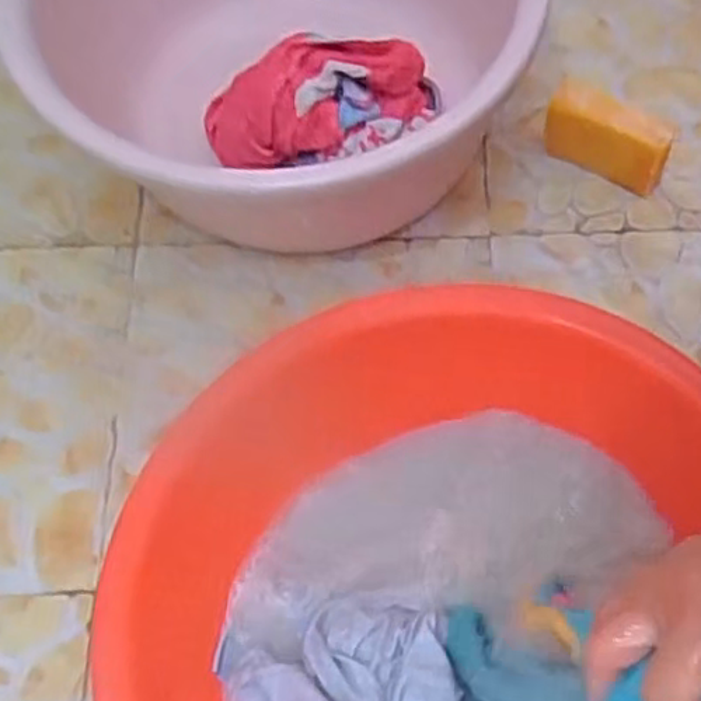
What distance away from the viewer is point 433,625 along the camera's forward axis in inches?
21.54

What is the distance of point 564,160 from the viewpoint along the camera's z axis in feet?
2.51

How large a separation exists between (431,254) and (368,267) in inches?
2.15

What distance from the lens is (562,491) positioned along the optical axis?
0.59 metres

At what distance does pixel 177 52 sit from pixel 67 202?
0.16 meters

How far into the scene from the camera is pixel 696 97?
0.79 metres

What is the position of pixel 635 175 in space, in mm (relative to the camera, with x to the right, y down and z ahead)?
(248, -147, 732)

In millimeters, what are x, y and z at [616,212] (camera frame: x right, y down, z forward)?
(235, -118, 742)

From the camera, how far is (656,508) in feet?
1.86

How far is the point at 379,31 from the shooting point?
0.89m

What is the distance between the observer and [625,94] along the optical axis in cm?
80.3

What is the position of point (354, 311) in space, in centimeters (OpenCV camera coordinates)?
(0.7, -2.1, 55.8)

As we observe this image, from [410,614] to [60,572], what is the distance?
0.862 feet

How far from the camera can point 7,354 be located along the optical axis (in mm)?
737

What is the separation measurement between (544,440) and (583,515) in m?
0.06

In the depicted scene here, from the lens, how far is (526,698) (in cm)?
40.3
